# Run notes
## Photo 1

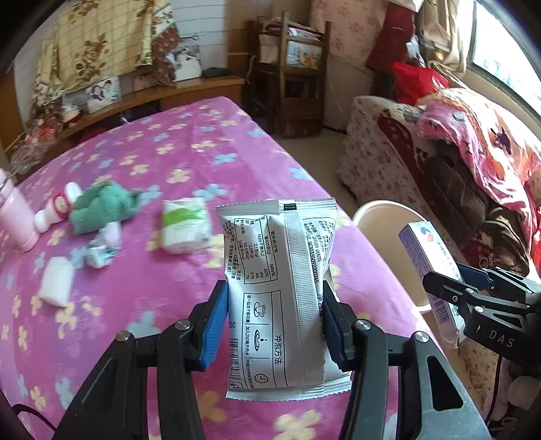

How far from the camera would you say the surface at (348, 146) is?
0.855 m.

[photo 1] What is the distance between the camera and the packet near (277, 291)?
0.103 m.

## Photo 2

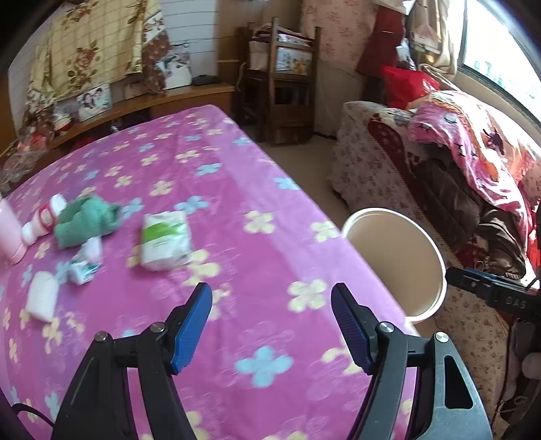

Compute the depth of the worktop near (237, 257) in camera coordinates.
0.216 m.

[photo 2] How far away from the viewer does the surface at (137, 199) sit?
0.264 m.

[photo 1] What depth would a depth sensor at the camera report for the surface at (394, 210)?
0.427 m.

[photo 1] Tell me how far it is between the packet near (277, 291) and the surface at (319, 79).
1.522 m.

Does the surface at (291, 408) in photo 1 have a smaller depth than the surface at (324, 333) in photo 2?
Yes.

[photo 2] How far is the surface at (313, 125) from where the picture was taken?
1.330 m.

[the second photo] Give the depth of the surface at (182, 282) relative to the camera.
0.189 m.

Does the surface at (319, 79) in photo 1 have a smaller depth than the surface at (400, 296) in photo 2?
No.

